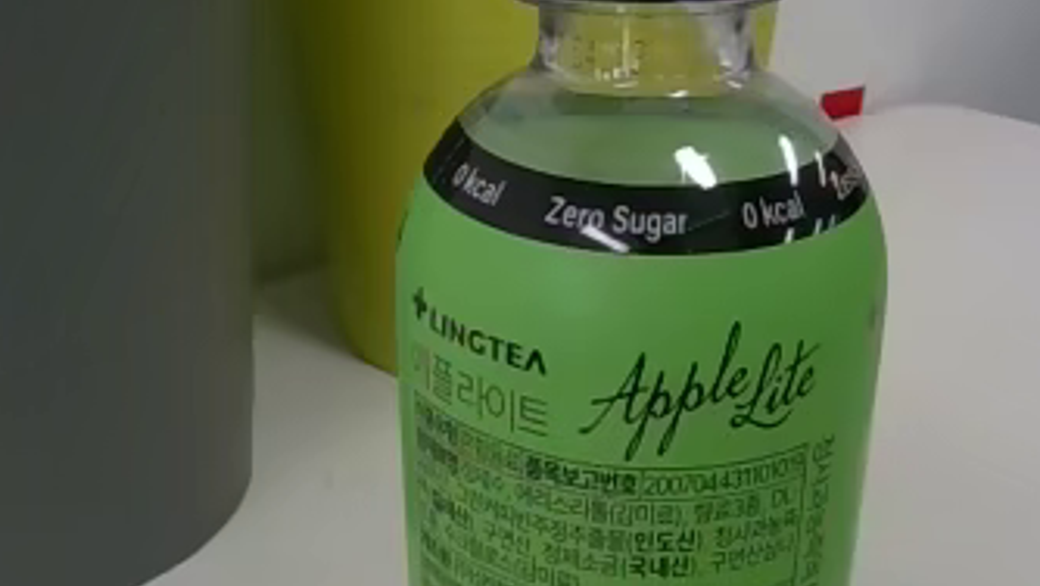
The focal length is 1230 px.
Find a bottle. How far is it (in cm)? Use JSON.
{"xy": [639, 331], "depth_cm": 13.2}
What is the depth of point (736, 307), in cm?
13.2
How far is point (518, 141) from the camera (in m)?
0.140
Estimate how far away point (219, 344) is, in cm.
34.5
